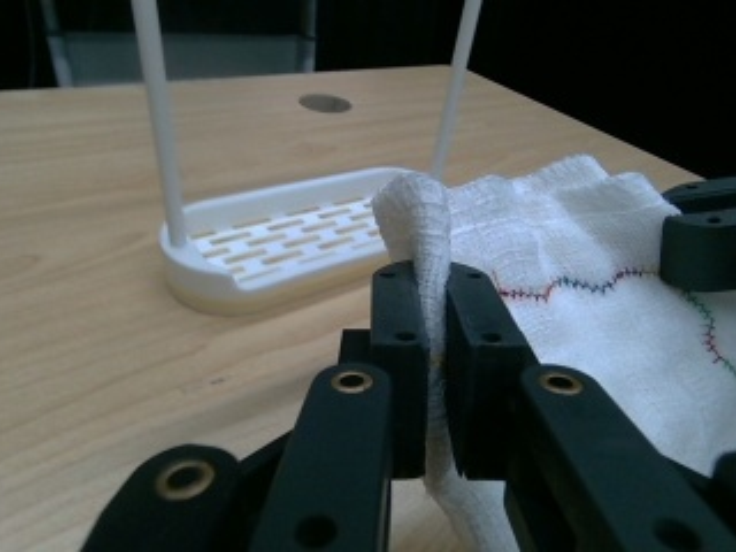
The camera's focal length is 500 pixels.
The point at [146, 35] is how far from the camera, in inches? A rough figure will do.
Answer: 7 inches.
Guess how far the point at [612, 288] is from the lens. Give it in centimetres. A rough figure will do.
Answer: 14 centimetres.
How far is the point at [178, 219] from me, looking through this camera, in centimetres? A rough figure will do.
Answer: 22 centimetres.
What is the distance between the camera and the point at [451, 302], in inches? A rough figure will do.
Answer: 3 inches.
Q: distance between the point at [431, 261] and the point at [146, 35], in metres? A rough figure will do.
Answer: 0.14 metres.
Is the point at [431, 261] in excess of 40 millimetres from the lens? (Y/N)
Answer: Y.
